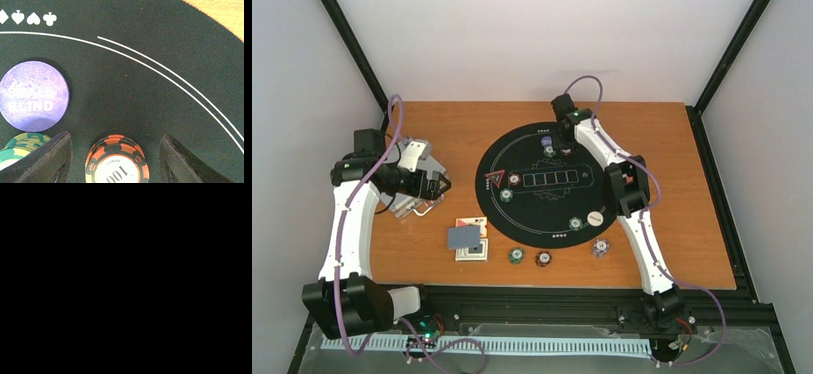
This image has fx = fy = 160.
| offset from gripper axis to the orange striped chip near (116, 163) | left by 0.000 m, down by 0.013 m |
